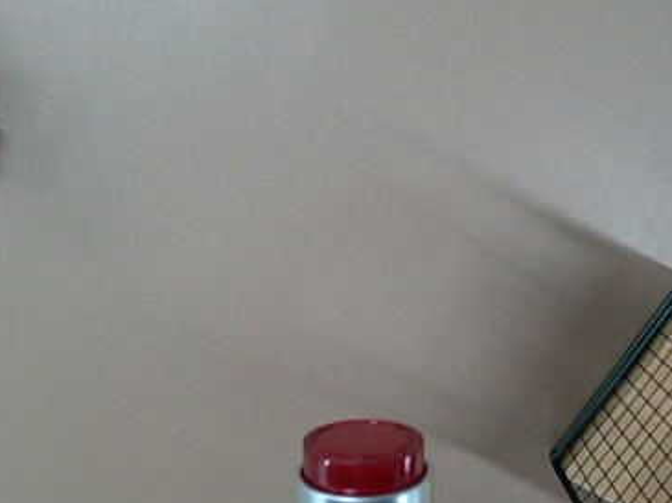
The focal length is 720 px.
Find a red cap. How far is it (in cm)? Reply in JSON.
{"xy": [363, 456], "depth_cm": 13.2}
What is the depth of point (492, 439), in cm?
50.6
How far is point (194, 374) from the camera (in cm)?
47.1
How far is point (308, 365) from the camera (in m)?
0.476
